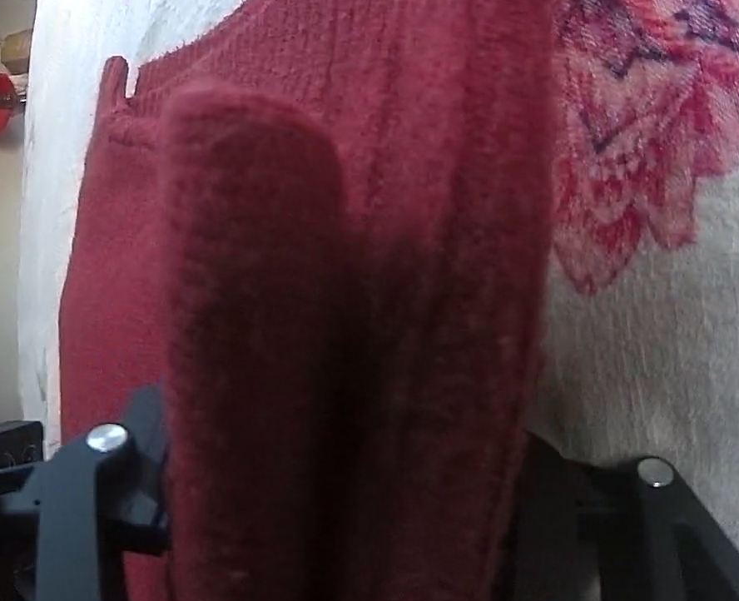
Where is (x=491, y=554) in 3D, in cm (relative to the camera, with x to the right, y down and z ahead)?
(2.0, 4.2, 7.4)

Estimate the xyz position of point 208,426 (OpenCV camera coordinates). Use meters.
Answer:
(-0.022, 0.019, 0.069)

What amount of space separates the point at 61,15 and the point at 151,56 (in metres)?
0.434

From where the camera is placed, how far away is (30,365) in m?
0.652

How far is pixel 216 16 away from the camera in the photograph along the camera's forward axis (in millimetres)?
184

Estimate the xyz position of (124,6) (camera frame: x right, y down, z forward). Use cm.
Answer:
(-18.3, -21.9, 30.4)

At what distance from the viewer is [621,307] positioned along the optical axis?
3.19 inches

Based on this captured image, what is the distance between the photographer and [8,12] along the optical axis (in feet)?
5.931

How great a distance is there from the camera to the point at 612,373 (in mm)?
83

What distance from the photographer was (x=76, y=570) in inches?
2.17

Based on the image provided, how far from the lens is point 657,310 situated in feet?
0.249

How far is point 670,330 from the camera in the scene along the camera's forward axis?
0.074 m

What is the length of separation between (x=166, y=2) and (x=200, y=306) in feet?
0.830

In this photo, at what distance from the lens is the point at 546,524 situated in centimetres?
7.2

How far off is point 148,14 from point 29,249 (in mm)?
514

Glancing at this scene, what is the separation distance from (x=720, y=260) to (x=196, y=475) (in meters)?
0.086
